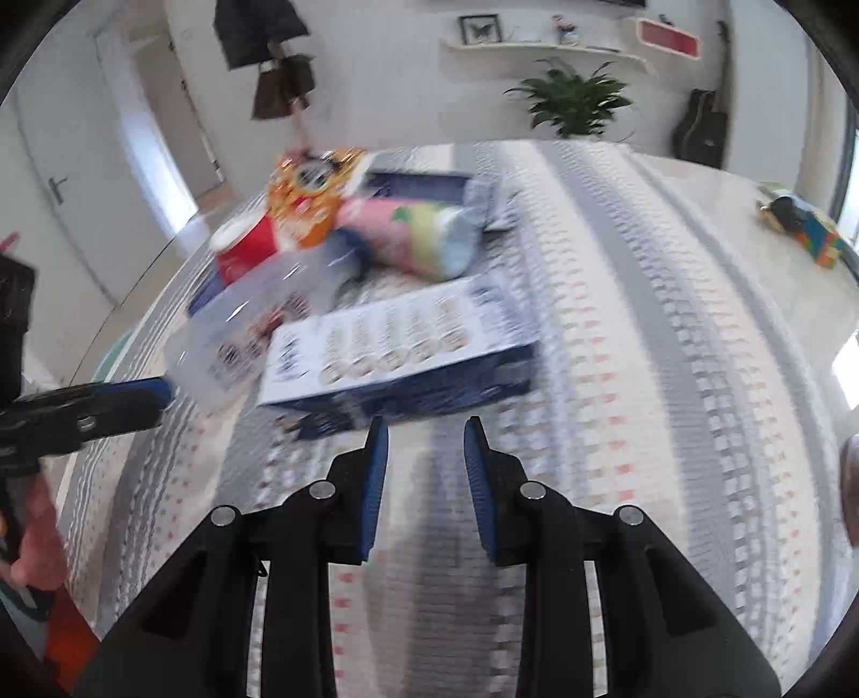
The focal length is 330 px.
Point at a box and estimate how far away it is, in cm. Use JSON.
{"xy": [443, 347], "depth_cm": 15.4}
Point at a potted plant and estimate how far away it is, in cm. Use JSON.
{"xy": [577, 105], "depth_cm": 96.1}
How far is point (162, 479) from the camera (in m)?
0.162
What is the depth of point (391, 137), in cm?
144.2
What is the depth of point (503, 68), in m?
1.108
